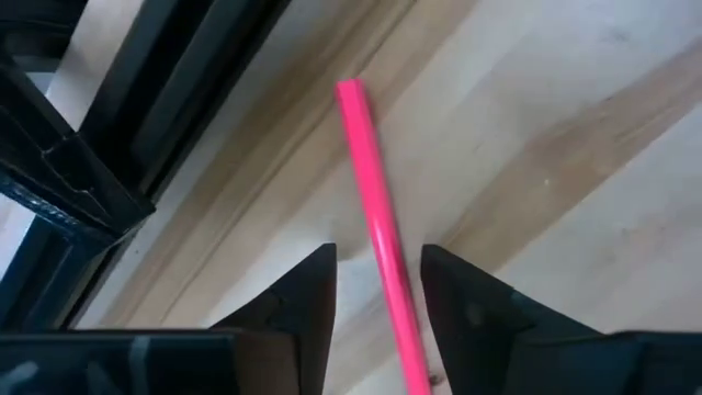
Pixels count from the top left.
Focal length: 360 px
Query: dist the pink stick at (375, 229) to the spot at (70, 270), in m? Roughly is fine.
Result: 0.09m or so.
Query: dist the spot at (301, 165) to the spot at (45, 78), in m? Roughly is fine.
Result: 0.08m or so.
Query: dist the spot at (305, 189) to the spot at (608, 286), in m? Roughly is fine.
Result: 0.10m or so.
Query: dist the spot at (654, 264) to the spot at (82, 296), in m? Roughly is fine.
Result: 0.19m or so.
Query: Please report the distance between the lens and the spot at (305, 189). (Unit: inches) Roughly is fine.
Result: Approximately 4in.
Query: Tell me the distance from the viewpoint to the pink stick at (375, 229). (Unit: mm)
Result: I'd say 106mm.
